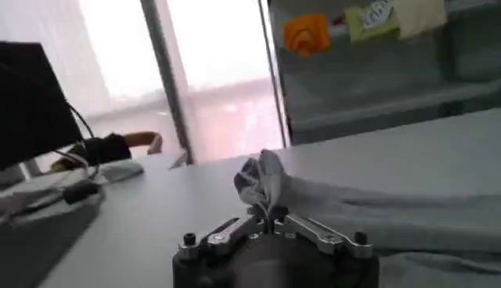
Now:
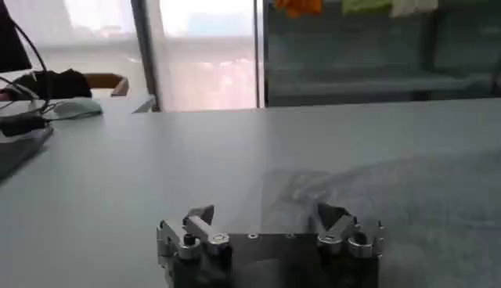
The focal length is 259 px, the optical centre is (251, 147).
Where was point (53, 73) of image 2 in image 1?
[99, 139]
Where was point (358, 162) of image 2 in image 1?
[389, 191]
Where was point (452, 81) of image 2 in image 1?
[481, 88]
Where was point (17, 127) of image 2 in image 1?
[76, 195]
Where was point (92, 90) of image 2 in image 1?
[131, 149]
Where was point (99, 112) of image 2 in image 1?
[141, 171]
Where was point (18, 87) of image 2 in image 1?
[71, 156]
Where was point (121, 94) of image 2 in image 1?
[157, 150]
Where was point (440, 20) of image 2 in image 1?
[453, 33]
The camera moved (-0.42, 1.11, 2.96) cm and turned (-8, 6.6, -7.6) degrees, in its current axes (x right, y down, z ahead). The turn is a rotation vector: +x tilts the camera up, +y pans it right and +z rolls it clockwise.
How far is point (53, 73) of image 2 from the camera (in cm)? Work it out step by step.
In image 1: (99, 139)
Lens distortion: small
With the camera's turn undone = (99, 139) rotated by (8, -6.6, 7.6) degrees = (57, 76)
Parallax in x = 57 - 53 = 4 px, too small to triangulate
Estimated depth ~ 147.6 cm
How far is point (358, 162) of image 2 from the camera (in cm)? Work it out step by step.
In image 1: (389, 191)
Lens distortion: small
With the camera's turn undone = (389, 191) rotated by (8, -6.6, 7.6) degrees = (347, 168)
Parallax in x = 347 - 358 = -11 px
Pixels from centre = 347 - 251 = 96 px
Depth = (focal length * move right - pixels from centre * move ahead) / parallax = (259 * (-0.42) - 96 * 2.96) / (-11) = (-108.78 - 284.16) / (-11) = -392.94 / (-11) = 35.7 cm
